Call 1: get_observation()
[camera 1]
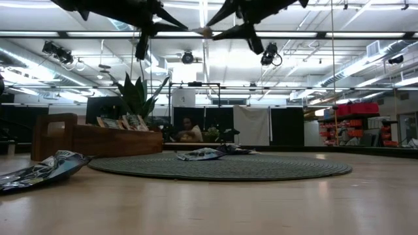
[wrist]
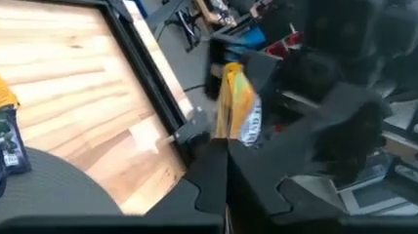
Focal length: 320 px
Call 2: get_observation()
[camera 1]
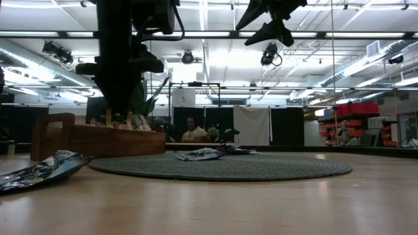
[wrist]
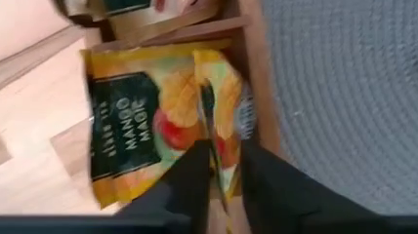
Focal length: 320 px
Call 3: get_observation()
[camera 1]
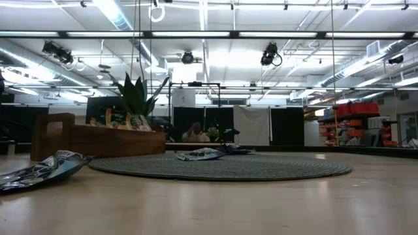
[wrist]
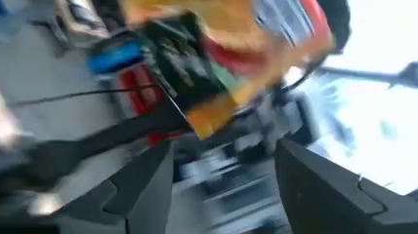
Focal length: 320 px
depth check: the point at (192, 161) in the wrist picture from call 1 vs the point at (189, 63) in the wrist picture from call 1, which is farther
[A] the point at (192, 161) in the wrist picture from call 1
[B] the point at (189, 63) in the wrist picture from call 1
[B] the point at (189, 63) in the wrist picture from call 1
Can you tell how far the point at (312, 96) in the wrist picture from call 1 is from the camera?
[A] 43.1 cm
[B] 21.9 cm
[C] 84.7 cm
[B] 21.9 cm
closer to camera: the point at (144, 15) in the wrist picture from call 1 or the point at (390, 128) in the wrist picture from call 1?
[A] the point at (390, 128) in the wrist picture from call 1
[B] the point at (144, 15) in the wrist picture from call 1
[A] the point at (390, 128) in the wrist picture from call 1
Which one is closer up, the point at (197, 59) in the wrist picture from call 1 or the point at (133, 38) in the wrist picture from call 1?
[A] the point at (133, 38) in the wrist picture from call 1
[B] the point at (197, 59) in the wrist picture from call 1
[A] the point at (133, 38) in the wrist picture from call 1
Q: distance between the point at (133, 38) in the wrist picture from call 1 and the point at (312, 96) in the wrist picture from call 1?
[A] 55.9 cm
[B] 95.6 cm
[A] 55.9 cm
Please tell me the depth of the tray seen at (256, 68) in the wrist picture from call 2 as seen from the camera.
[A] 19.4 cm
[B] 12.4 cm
[B] 12.4 cm
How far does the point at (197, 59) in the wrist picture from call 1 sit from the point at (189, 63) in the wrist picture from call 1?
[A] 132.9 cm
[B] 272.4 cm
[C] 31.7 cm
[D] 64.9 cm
[C] 31.7 cm
